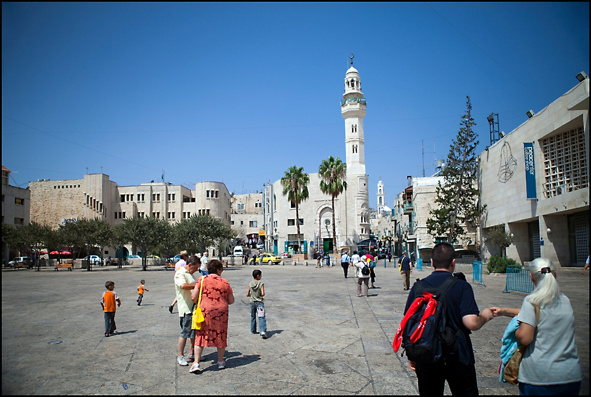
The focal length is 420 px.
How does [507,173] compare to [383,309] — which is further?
[507,173]

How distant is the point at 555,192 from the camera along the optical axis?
22219 millimetres

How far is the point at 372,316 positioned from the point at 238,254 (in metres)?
46.4

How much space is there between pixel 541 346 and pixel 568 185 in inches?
827

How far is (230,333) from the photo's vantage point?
333 inches

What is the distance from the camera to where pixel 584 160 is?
19.9 metres

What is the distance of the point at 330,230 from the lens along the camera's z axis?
2805 inches

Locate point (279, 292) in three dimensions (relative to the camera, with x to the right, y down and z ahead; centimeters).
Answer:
(-58, 352, 1577)

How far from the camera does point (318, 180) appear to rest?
73375 mm

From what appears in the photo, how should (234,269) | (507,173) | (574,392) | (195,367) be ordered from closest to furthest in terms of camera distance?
1. (574,392)
2. (195,367)
3. (507,173)
4. (234,269)

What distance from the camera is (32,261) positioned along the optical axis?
155 ft

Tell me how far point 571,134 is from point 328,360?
20.0 meters

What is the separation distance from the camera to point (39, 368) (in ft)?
19.7

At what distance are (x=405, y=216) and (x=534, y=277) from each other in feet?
202

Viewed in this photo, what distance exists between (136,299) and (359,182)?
5808cm

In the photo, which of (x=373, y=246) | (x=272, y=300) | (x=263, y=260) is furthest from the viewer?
(x=373, y=246)

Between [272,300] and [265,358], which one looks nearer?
[265,358]

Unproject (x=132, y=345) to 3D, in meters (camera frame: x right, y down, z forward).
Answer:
(-2.91, 2.62, 7.53)

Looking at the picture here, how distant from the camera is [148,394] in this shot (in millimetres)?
5031

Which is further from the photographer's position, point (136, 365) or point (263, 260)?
point (263, 260)

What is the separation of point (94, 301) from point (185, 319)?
9159 millimetres

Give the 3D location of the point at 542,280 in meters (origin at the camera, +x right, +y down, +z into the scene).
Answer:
(1.96, 0.65, 3.35)

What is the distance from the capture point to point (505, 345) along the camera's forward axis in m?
3.71
